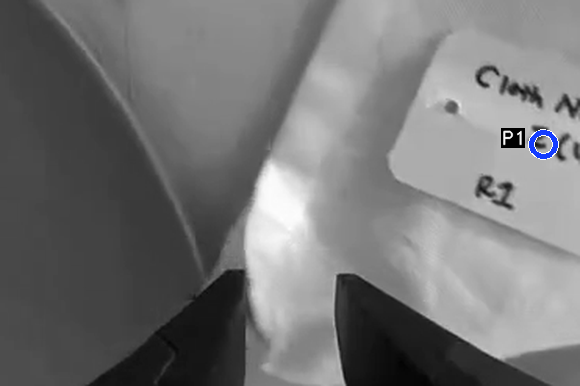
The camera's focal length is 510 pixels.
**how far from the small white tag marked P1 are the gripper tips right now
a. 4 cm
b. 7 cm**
b.

